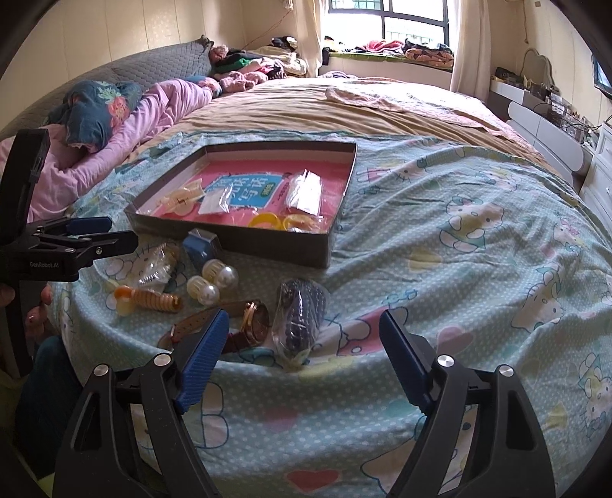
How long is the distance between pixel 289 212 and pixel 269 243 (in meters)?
0.058

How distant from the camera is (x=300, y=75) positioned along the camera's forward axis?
1852 mm

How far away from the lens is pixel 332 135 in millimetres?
445

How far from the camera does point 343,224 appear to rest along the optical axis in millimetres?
261

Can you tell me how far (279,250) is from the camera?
0.715 feet

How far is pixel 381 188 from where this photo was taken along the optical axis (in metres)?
0.292

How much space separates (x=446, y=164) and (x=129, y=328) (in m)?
0.508

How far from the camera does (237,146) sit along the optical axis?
39.8 cm

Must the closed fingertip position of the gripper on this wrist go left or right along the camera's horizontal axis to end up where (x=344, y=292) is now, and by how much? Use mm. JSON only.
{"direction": "right", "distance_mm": 35}

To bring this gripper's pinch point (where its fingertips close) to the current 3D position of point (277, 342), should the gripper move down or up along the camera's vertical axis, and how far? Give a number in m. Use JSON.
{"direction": "down", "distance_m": 0.022}

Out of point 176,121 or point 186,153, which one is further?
point 176,121

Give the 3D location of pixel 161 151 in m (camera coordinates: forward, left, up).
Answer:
(0.556, 0.421, 0.296)

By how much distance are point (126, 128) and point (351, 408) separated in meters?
0.970

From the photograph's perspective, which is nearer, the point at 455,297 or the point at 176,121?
the point at 455,297

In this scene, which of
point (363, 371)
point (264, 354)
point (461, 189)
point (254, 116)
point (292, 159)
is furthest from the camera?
point (254, 116)

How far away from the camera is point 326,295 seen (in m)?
0.197

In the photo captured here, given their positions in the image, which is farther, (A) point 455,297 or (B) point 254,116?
(B) point 254,116

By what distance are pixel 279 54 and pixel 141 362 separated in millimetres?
2608

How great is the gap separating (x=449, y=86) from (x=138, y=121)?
2816mm

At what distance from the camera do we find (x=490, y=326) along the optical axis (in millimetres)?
141

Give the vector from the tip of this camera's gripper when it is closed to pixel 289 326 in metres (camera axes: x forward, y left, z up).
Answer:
(0.017, 0.010, -0.011)

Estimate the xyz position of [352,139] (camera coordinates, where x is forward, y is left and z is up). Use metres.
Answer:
(0.426, -0.097, 0.226)

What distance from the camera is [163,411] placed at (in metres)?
0.047

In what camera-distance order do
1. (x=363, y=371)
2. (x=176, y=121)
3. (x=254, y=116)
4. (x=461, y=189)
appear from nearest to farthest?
(x=363, y=371)
(x=461, y=189)
(x=254, y=116)
(x=176, y=121)

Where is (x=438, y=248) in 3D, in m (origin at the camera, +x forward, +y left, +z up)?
(0.216, -0.140, 0.004)

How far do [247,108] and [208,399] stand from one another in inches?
36.49

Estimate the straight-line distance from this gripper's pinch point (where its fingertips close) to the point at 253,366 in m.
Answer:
0.053
